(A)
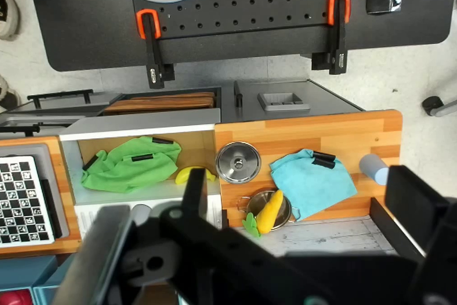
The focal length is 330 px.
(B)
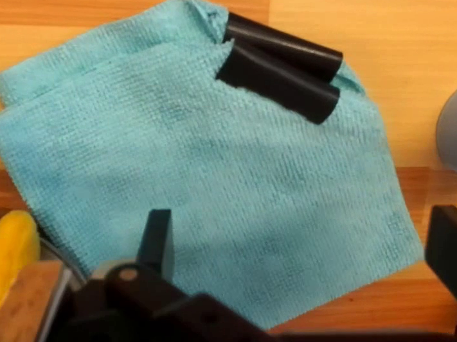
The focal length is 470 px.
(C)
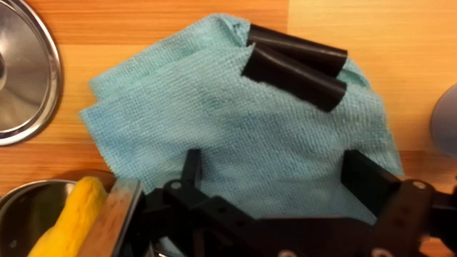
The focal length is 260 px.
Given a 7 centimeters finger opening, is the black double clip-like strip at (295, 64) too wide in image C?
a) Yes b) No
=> b
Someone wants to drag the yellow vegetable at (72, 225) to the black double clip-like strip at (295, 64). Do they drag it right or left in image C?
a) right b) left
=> a
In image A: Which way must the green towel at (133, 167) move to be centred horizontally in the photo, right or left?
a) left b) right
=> b
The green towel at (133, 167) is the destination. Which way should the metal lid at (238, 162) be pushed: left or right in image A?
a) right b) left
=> b
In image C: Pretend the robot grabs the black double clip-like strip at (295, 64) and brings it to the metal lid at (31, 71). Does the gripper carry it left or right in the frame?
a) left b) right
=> a
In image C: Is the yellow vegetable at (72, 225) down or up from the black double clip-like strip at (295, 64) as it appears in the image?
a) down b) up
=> a
